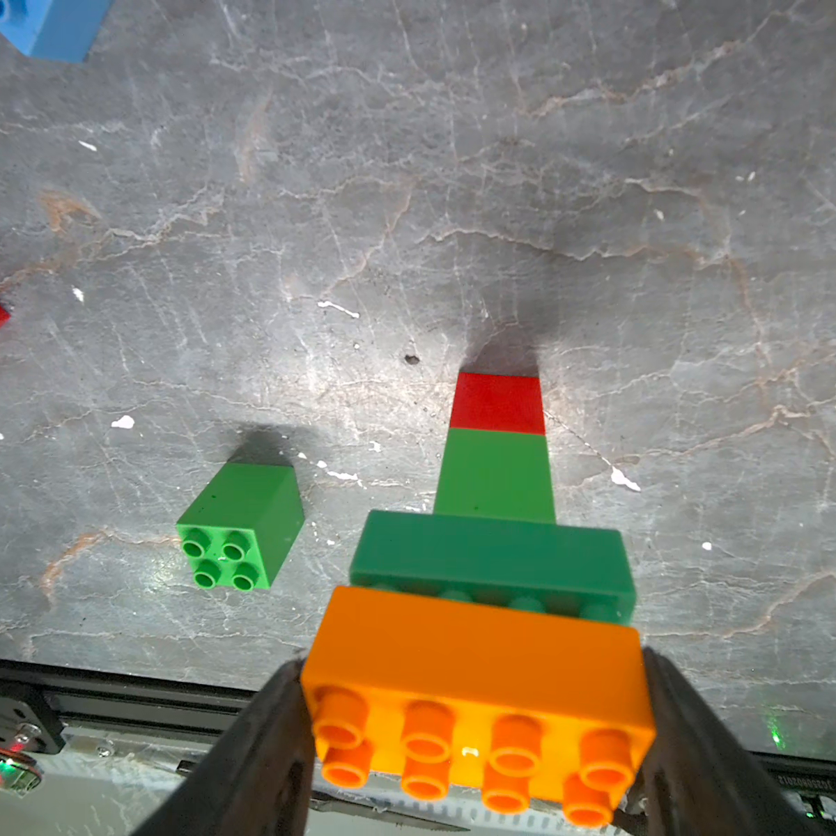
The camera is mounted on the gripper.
Prompt: How far do I need to slide sideways to line up with the orange oblong brick at pixel (x=511, y=669) in inches? Tell me briefly.
Response: Best guess: 0.2 inches to the right.

Prompt: Across and up/down, how far is the red square plastic brick at pixel (x=497, y=402) from where the TCP is pointing in inches? Answer in a sentence.
Response: Go 0.2 inches to the right and 0.7 inches up.

Prompt: remaining end effector advance to the green square studded plastic brick at pixel (x=241, y=524) in inches? Tell me briefly.
Response: Around 3.2 inches to go.

